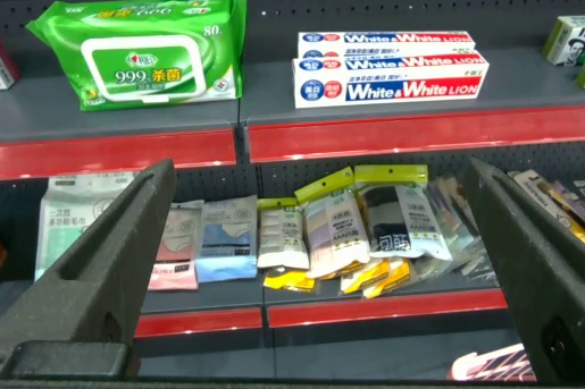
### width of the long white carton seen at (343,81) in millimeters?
about 45 millimetres

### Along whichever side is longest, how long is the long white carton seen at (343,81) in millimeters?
about 199 millimetres

